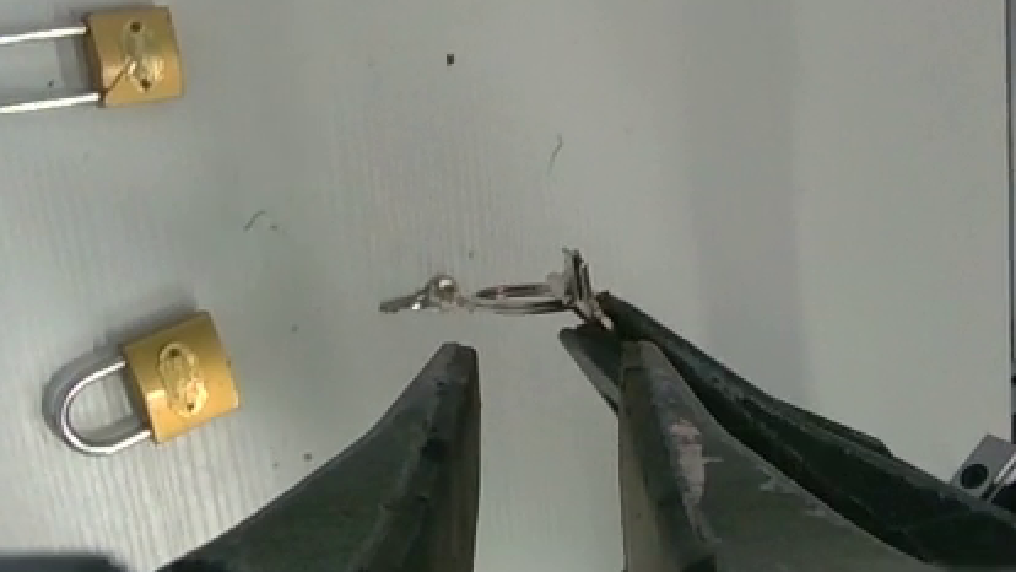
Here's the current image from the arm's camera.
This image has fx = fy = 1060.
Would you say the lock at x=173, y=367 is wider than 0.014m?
yes

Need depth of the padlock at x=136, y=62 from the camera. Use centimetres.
33.7

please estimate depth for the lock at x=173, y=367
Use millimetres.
356

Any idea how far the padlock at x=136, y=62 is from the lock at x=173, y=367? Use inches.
4.0

